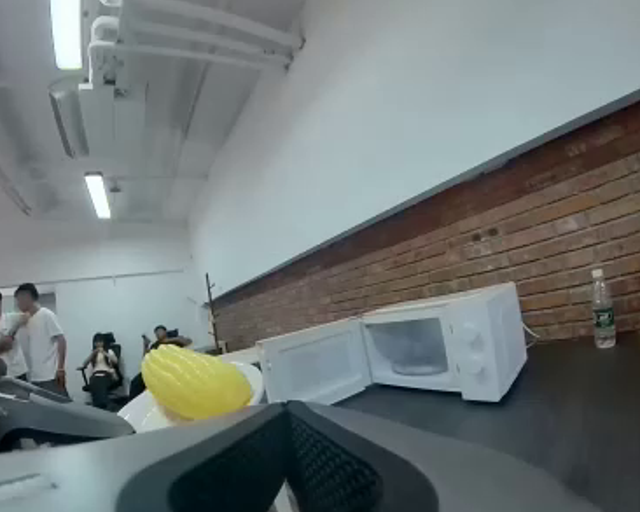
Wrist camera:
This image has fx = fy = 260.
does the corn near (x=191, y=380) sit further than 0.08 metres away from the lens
Yes
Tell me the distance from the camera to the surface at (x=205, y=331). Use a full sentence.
The distance between the camera and the surface at (x=205, y=331) comes out to 3.96 metres.
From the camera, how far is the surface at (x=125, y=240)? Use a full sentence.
The photo places the surface at (x=125, y=240) at a depth of 3.82 metres.
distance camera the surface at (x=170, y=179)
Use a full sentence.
The z-distance from the camera to the surface at (x=170, y=179) is 3.24 metres.
